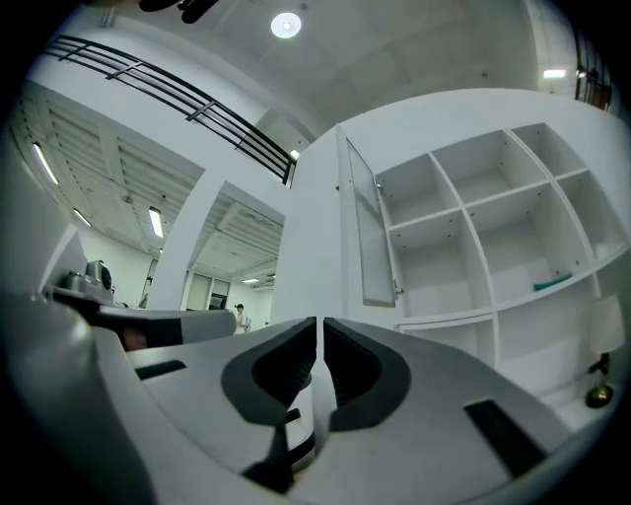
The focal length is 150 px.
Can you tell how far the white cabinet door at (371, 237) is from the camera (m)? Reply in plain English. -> From where the picture was taken, the white cabinet door at (371, 237) is about 0.352 meters away.
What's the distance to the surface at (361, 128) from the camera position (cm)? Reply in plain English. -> Along the camera's viewing axis, the surface at (361, 128) is 140.9 centimeters out.
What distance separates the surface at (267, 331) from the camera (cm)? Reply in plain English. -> Looking through the camera, the surface at (267, 331) is about 8.2 centimeters away.
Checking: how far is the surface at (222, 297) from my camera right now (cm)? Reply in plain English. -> The distance from the camera to the surface at (222, 297) is 547.0 centimeters.
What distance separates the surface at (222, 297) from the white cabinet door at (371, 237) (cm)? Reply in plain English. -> The estimated distance from the white cabinet door at (371, 237) to the surface at (222, 297) is 690.0 centimeters.
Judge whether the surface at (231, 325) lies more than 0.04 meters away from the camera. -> yes
